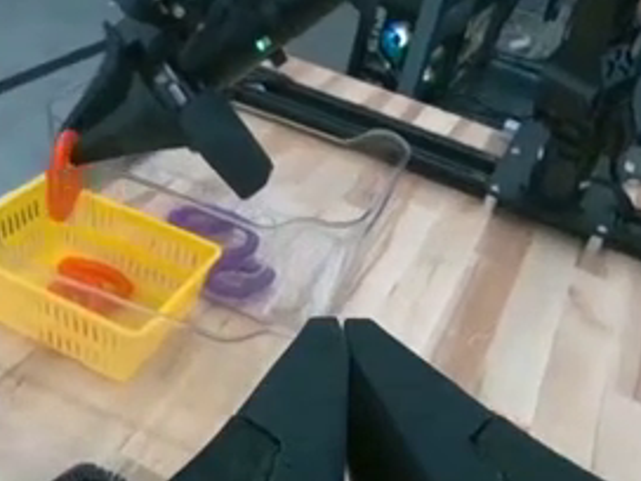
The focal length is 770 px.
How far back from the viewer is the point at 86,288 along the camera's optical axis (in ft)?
1.740

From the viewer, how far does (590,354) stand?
621mm

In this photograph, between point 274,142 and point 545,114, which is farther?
point 274,142

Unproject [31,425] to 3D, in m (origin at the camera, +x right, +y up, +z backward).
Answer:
(-0.170, -0.109, -0.441)

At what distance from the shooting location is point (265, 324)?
563 millimetres

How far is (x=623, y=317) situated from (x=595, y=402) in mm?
128

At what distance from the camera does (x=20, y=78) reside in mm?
2739

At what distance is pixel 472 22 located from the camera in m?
2.997

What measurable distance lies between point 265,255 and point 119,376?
191 mm

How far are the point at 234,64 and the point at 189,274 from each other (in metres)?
0.168

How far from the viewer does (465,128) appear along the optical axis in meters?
0.938

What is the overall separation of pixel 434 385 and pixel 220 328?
0.472 meters

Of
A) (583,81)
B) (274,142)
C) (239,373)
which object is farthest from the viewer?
(274,142)

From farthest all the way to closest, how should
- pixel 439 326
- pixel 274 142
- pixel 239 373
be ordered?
pixel 274 142 → pixel 439 326 → pixel 239 373

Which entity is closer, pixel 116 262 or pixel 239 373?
pixel 239 373

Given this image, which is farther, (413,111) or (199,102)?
(413,111)

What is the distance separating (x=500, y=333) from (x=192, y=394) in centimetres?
26.1

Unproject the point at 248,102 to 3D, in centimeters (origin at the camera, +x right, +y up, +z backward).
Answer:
(-8.3, 15.6, -85.8)

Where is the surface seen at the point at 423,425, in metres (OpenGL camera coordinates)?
(0.010, -0.018, -0.074)

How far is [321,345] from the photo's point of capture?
0.095 meters

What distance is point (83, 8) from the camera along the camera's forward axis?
341.8 cm

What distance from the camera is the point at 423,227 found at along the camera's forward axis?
0.725 metres
